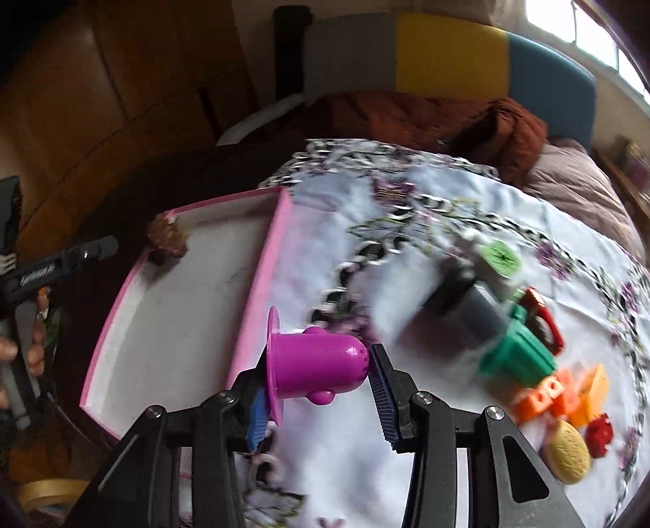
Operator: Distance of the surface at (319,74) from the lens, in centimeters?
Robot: 70
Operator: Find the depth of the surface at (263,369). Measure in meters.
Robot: 0.10
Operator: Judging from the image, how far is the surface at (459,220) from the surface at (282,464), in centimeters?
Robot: 30
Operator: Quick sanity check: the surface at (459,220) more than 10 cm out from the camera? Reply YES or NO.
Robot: YES
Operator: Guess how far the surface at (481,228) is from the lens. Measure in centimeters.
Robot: 25
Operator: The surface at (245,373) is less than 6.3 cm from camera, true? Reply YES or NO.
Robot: NO
